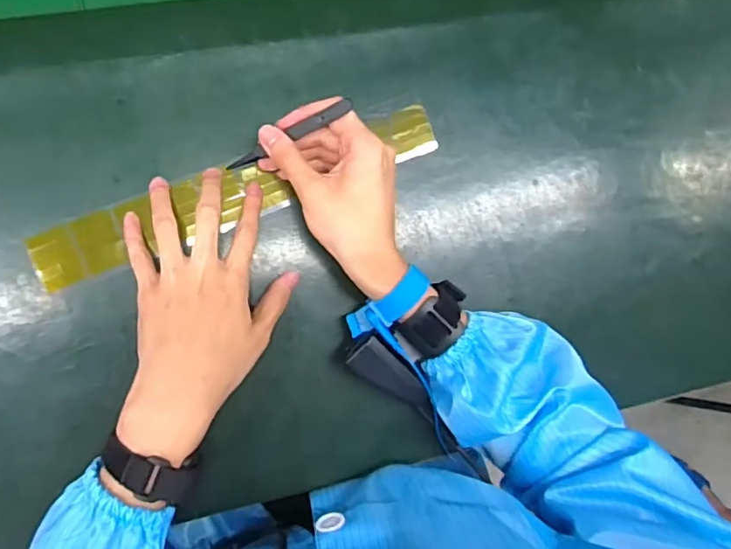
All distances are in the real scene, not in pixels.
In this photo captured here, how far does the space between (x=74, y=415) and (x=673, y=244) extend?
0.519 meters

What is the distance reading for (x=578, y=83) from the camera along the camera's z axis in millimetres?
494

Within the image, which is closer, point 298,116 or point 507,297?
point 298,116

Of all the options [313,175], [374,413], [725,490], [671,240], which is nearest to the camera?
[313,175]

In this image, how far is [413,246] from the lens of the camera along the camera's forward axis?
46.6 centimetres

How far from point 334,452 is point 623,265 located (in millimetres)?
298

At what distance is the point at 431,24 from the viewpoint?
0.465 m

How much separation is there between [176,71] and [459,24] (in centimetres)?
23.2

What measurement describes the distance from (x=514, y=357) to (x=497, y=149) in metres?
0.181

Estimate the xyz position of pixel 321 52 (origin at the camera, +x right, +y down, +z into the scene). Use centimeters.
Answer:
(-3.5, -17.6, 44.4)

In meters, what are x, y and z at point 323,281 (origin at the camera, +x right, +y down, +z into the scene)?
(-0.034, 0.005, 0.458)

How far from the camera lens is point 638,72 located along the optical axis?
504 millimetres

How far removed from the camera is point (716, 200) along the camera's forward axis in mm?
528

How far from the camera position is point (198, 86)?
430mm

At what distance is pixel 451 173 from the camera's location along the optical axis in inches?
18.66

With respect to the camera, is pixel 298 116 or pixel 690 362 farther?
pixel 690 362

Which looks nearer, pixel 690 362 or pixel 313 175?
pixel 313 175

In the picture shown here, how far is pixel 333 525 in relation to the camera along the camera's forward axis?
1.256 ft

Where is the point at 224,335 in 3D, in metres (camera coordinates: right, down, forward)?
(-0.095, 0.041, 0.378)

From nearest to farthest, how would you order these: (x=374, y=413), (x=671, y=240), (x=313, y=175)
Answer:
(x=313, y=175), (x=374, y=413), (x=671, y=240)

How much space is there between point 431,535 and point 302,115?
292 millimetres

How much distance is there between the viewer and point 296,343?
44.7 centimetres

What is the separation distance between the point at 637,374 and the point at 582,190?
173mm
